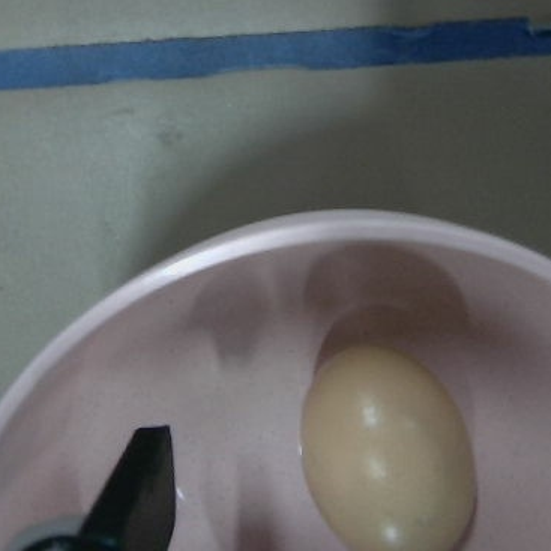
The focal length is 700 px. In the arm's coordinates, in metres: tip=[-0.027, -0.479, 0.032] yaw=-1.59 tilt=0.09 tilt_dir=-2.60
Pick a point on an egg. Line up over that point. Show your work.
Egg: at (385, 448)
Going straight down, the gripper lands at: (375, 427)
Error right in the image ≈ 0.002 m
Error up in the image ≈ -0.005 m
Image right, in the arm's axes = (cos(yaw), sin(yaw)) = (cos(-1.59), sin(-1.59)) = (-0.019, -1.000)
Image up, in the arm's axes = (-sin(yaw), cos(yaw)) = (1.000, -0.019)
Move = error right * image right + error up * image up = 0.002 * (-0.019, -1.000) + (-0.005) * (1.000, -0.019) = (-0.005, -0.002) m
Goal = tip + move = (-0.027, -0.479) + (-0.005, -0.002) = (-0.032, -0.481) m
Distance to move = sqrt((-0.005)^2 + (-0.002)^2) = 0.005 m
Already lined up (within 0.02 m)? 0.005 < 0.02, so yes
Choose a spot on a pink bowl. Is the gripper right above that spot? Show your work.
Pink bowl: at (216, 343)
Going straight down, the gripper lands at: (375, 427)
Error right in the image ≈ -0.039 m
Error up in the image ≈ 0.015 m
Image right, in the arm's axes = (cos(yaw), sin(yaw)) = (cos(-1.59), sin(-1.59)) = (-0.019, -1.000)
Image up, in the arm's axes = (-sin(yaw), cos(yaw)) = (1.000, -0.019)
Move = error right * image right + error up * image up = -0.039 * (-0.019, -1.000) + 0.015 * (1.000, -0.019) = (0.016, 0.039) m
Goal = tip + move = (-0.027, -0.479) + (0.016, 0.039) = (-0.011, -0.440) m
Distance to move = sqrt(0.016^2 + 0.039^2) = 0.042 m
Lined up (within 0.02 m)? 0.042 >= 0.02, so no
